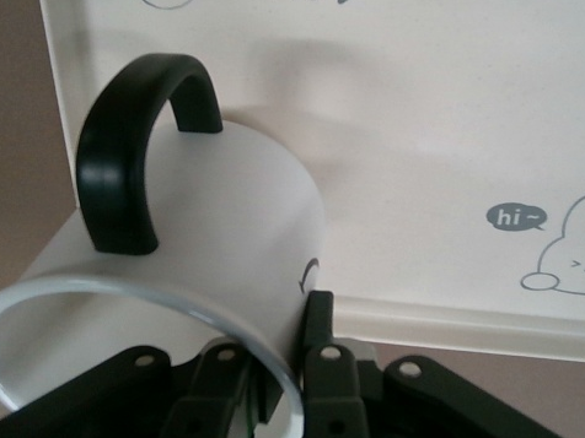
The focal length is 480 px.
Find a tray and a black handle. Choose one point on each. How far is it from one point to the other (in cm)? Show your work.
Tray: at (477, 38), depth ≈ 18.2 cm
Black handle: at (119, 122), depth ≈ 10.6 cm
Offset in the image plane ≈ 11.0 cm
Depth offset = 18.2 - 10.6 = 7.6 cm
Distance = sqrt(offset in the image plane^2 + depth offset^2) = sqrt(11.0^2 + 7.6^2) = 13.4 cm
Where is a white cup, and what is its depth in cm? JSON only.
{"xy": [234, 204], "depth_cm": 14.1}
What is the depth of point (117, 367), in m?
0.110
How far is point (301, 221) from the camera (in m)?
0.163
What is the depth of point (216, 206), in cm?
13.6
